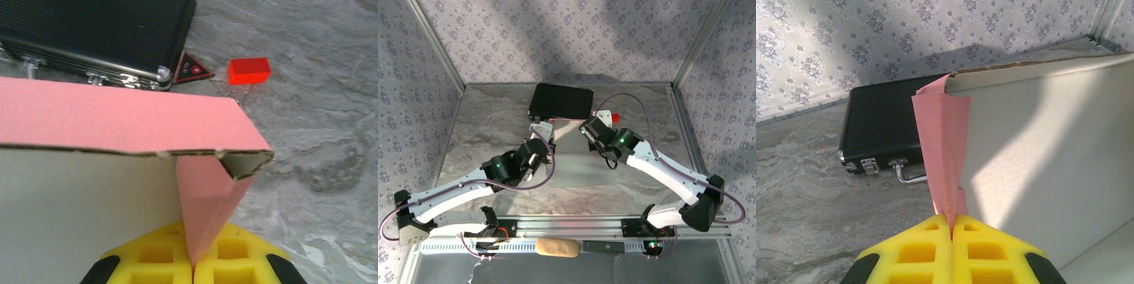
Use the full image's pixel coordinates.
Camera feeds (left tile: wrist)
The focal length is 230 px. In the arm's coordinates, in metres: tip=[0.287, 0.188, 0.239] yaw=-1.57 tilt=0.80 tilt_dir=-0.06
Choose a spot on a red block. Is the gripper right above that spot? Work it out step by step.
Red block: pixel (249, 70)
Spot straight below the gripper: (182, 228)
Offset right in the image ≈ 0.103 m
Offset up in the image ≈ 0.226 m
Image right, in the arm's axes = (cos(yaw), sin(yaw)) = (cos(-1.57), sin(-1.57)) = (0.001, -1.000)
Image up, in the arm's axes = (-sin(yaw), cos(yaw)) = (1.000, 0.001)
Move = offset right × image right + offset up × image up = 0.103 × (0.001, -1.000) + 0.226 × (1.000, 0.001) = (0.226, -0.103) m
Goal = tip + move = (0.287, 0.188) + (0.226, -0.103) = (0.513, 0.085) m
Distance to move = √(0.226² + (-0.103)²) = 0.248 m
Lined up (within 0.02 m)? 0.248 ≥ 0.02, so no
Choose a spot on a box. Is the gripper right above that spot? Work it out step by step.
Box: pixel (118, 118)
Spot straight below the gripper: (182, 228)
Offset right in the image ≈ -0.020 m
Offset up in the image ≈ 0.026 m
Image right, in the arm's axes = (cos(yaw), sin(yaw)) = (cos(-1.57), sin(-1.57)) = (0.001, -1.000)
Image up, in the arm's axes = (-sin(yaw), cos(yaw)) = (1.000, 0.001)
Move = offset right × image right + offset up × image up = -0.020 × (0.001, -1.000) + 0.026 × (1.000, 0.001) = (0.026, 0.020) m
Goal = tip + move = (0.287, 0.188) + (0.026, 0.020) = (0.313, 0.208) m
Distance to move = √(0.026² + 0.020²) = 0.033 m
Lined up (within 0.02 m)? 0.033 ≥ 0.02, so no
